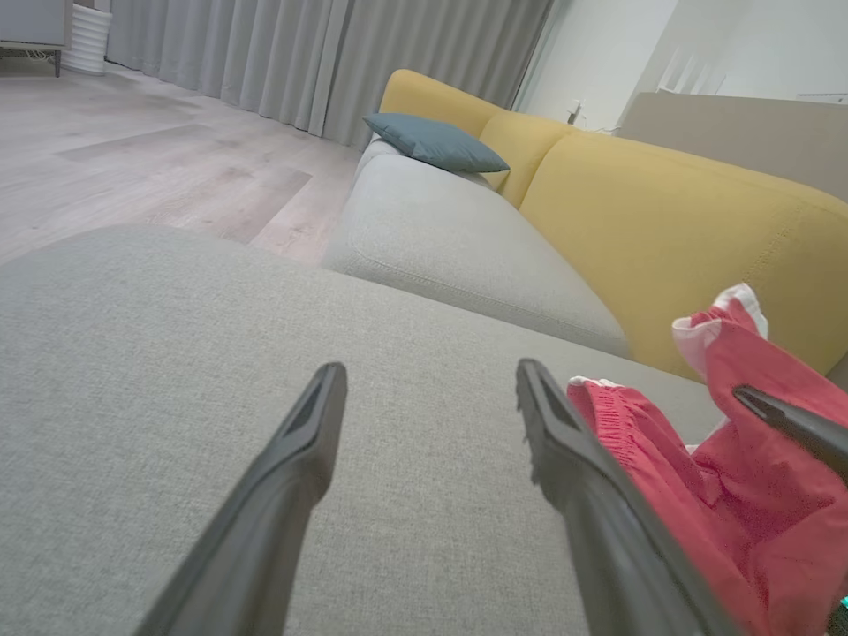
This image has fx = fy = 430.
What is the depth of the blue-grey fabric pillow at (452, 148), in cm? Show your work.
True span ~ 64.9 cm
Edges: (365, 117), (509, 169)
Apparent span = sqrt((509 - 365)**2 + (169 - 117)**2) = 153 px
Depth = focal length * true span / apparent span = 430 * 64.9 / 153 = 182.4 cm
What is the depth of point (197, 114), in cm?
262.2
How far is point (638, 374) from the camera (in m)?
0.523
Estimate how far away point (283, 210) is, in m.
1.686
